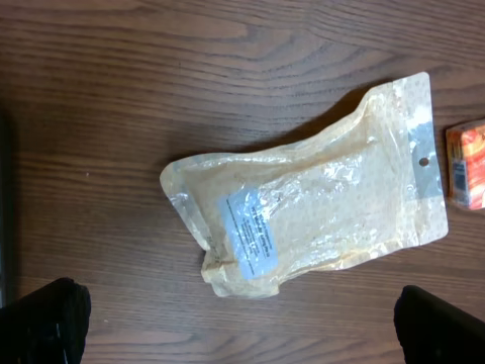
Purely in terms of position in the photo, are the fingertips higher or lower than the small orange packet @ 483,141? In the photo, the fingertips appear lower than the small orange packet @ 483,141.
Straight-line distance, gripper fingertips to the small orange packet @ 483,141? 29.0 cm in a straight line.
